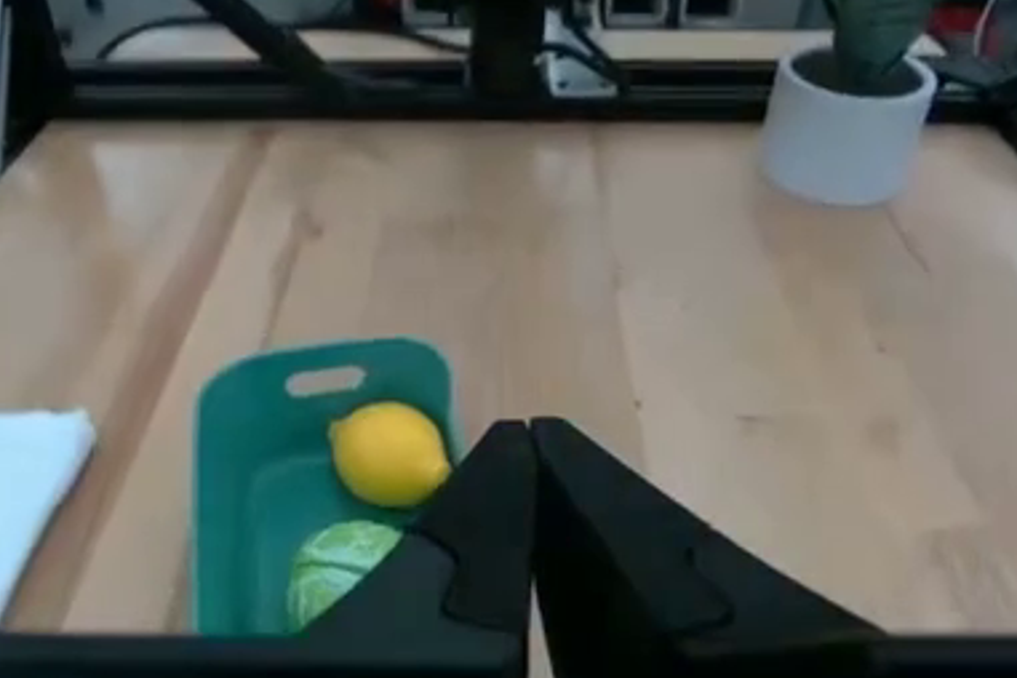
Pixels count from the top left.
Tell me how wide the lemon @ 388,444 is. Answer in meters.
0.045 meters

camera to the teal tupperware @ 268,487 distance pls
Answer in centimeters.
37.8 centimeters

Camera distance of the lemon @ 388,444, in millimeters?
350 millimeters

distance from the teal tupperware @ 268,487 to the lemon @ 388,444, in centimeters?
6.6 centimeters

